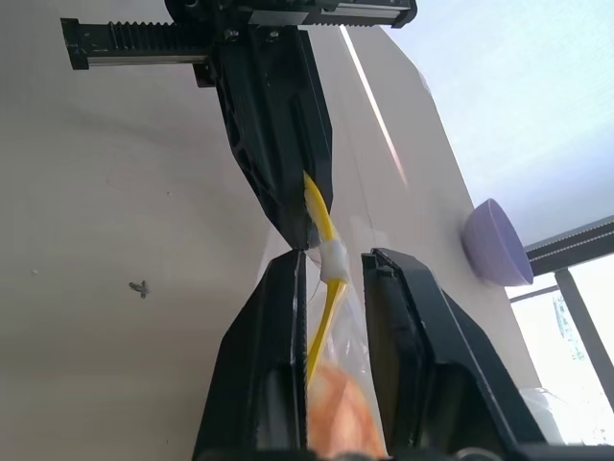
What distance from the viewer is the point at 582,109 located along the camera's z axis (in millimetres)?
767

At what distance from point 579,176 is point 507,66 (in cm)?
30.0

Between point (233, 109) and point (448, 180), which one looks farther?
point (448, 180)

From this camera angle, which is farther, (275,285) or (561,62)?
(561,62)

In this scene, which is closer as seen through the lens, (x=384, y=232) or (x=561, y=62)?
(x=384, y=232)

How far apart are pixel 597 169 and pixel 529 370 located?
1.548 ft

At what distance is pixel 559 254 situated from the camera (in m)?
0.777

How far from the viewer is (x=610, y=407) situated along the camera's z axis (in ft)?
2.226

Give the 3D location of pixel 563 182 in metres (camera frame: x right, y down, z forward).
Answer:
(0.546, -0.102, 0.777)

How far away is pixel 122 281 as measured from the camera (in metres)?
0.155

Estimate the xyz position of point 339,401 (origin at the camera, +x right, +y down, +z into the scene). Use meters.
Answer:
(0.018, 0.084, 0.186)

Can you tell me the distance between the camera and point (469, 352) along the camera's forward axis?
0.205ft

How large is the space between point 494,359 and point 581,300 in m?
0.884

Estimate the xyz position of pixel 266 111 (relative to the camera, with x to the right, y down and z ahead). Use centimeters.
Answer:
(-1.3, -4.1, 13.0)

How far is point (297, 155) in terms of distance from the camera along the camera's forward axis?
133 mm

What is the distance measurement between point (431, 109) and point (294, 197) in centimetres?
71.9

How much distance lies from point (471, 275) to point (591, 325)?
0.414 m

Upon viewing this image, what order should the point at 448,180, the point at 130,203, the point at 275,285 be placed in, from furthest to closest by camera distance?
the point at 448,180 > the point at 130,203 > the point at 275,285

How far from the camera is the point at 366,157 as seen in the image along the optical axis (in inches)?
16.29

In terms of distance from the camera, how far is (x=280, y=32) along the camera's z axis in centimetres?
13.2

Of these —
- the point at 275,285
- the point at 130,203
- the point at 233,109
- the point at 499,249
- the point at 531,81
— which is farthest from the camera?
the point at 531,81

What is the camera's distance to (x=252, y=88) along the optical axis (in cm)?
12.9

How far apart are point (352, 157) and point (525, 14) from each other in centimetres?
77.4
